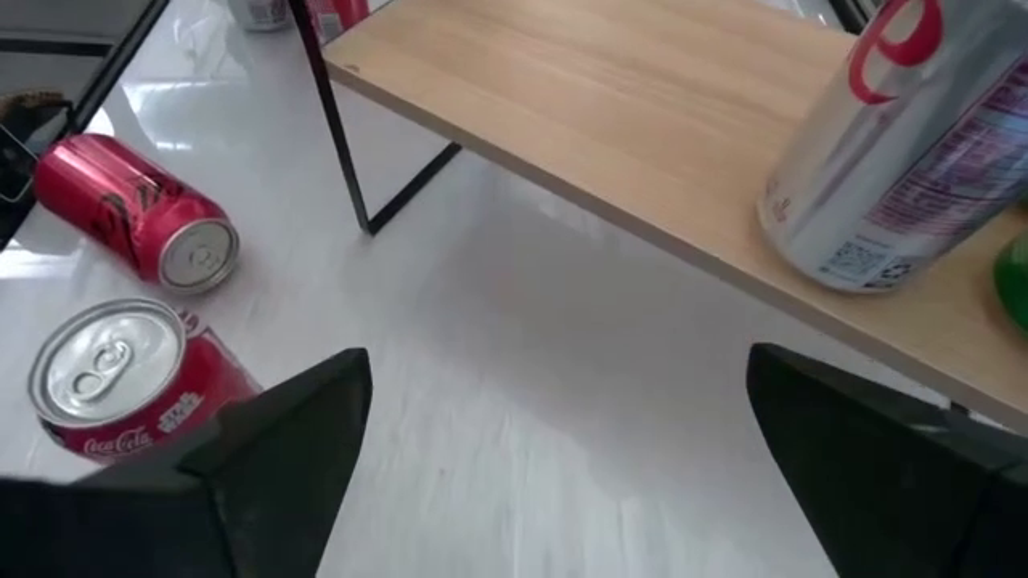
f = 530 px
> Moving the silver can at (901,169) so it sits at the red can at (105,190): farther from the camera, or closer to the camera?
Farther
> With the silver can at (901,169) as the reference, is the red can at (105,190) to its left or right in the image?
Left
> Can you tell me if the red can at (105,190) is narrow enough for a gripper that opens to 0.032 m? Return a boolean.
False
